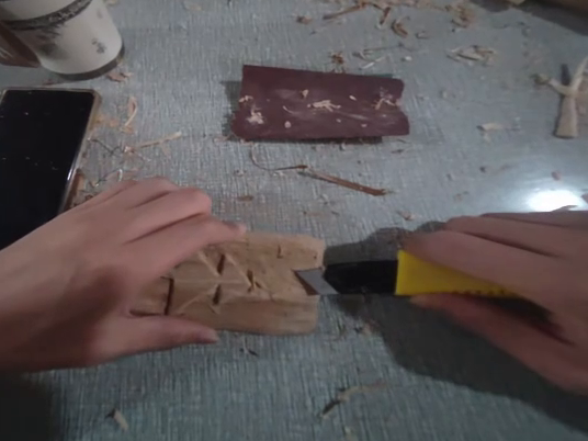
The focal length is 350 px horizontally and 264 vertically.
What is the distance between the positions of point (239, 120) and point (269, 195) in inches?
2.81

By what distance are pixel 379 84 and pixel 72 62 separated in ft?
0.711

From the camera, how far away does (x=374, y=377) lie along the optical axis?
0.730 ft

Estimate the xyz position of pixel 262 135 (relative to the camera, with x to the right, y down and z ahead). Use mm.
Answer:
(-20, -75, 224)

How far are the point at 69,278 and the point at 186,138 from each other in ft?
0.460

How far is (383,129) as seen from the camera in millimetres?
229

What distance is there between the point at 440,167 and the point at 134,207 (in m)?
0.194

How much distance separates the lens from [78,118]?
0.202 m

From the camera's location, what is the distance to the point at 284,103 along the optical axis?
0.761 feet

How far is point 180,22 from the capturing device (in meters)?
0.234

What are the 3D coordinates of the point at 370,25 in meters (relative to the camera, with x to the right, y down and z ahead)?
(0.062, -0.202, 0.254)

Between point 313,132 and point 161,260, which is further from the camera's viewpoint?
point 313,132

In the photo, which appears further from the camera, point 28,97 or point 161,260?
point 28,97

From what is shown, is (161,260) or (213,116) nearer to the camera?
(161,260)

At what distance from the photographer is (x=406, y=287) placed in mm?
200

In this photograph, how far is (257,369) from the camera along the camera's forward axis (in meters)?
0.215

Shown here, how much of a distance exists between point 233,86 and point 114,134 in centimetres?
10.0

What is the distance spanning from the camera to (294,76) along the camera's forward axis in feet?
0.744

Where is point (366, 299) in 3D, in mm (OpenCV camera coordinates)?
(37, 55, 226)

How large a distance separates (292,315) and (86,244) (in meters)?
0.117

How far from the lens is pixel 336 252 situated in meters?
0.229
